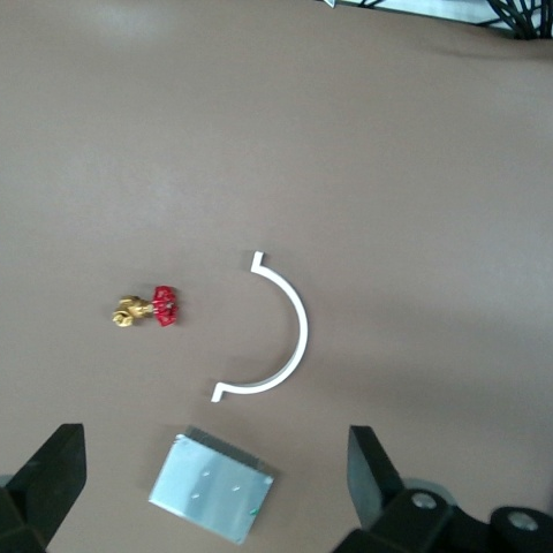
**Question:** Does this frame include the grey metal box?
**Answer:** yes

